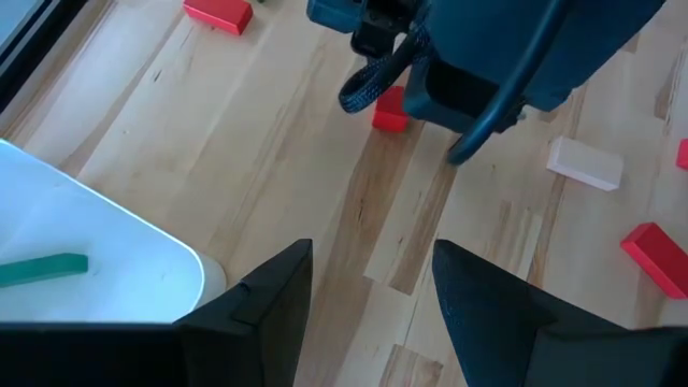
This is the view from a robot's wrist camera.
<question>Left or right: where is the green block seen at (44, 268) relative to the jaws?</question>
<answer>left</answer>
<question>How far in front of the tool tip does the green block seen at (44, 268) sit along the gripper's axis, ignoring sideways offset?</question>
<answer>0.134 metres</answer>
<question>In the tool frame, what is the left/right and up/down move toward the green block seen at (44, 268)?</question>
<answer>0.244 metres left; 0.088 metres down</answer>
